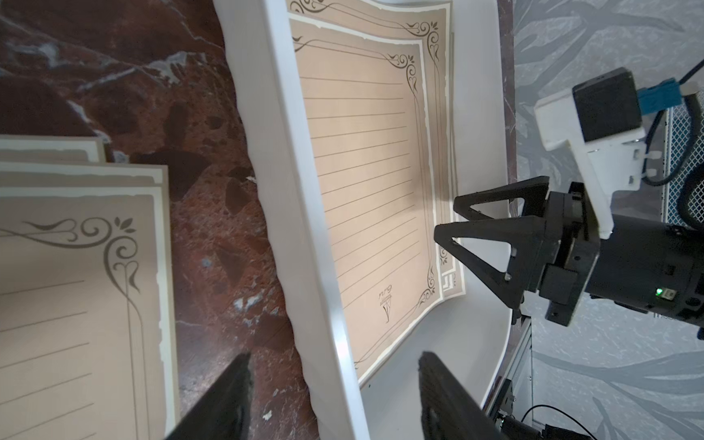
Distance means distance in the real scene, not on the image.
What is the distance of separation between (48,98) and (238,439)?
0.13 meters

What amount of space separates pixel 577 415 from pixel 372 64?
92.7 cm

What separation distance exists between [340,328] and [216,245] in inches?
3.14

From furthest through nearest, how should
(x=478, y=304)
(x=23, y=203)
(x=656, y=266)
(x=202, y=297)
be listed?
(x=478, y=304) → (x=656, y=266) → (x=202, y=297) → (x=23, y=203)

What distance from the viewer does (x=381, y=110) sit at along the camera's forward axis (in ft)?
0.77

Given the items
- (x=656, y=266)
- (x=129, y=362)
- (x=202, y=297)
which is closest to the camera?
(x=129, y=362)

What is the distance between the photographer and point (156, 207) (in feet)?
0.38

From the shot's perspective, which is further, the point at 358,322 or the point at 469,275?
the point at 469,275

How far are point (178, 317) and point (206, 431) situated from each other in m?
0.08

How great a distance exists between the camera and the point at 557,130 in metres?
0.18

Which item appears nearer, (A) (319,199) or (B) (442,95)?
(A) (319,199)

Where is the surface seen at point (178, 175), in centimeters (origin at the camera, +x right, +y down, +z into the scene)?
(-8.5, -2.0, 12.7)

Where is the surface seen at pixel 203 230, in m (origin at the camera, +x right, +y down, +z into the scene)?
(-0.077, 0.005, 0.137)

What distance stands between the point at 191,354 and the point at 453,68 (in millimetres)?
306

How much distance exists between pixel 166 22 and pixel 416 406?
30.0cm

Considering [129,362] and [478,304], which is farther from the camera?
[478,304]

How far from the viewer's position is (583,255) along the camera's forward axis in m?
0.18

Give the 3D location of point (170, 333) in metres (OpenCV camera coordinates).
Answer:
(-0.085, 0.050, 0.123)

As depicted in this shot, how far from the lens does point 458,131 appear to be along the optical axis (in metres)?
0.29

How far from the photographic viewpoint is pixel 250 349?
6.26 inches

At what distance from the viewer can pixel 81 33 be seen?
9.9 cm

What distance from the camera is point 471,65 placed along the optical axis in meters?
0.26

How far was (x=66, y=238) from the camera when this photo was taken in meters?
0.10
